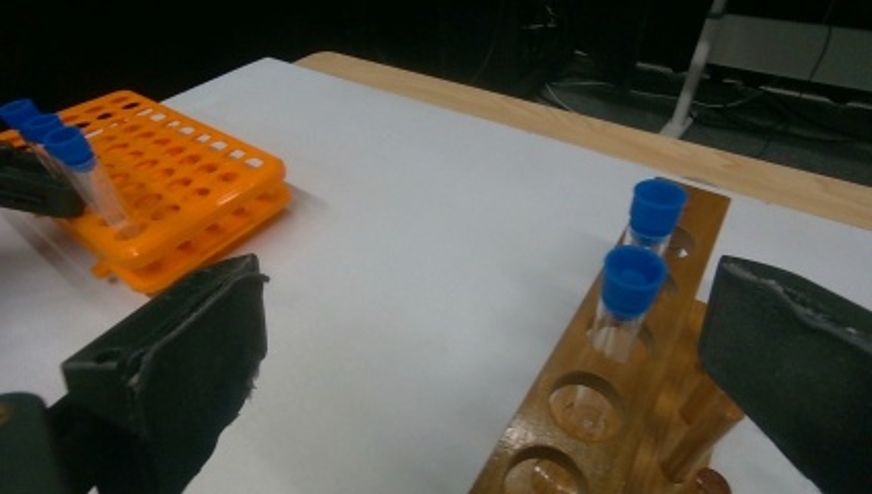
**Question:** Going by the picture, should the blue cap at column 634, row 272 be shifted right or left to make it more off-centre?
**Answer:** right

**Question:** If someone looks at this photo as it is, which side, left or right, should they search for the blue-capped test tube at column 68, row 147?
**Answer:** left

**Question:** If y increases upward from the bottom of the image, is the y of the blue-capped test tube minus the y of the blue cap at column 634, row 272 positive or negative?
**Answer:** positive

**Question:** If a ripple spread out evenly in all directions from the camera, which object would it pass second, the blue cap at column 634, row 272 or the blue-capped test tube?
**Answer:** the blue-capped test tube

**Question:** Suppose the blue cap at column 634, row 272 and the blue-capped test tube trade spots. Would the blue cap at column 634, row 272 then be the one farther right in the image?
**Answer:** no

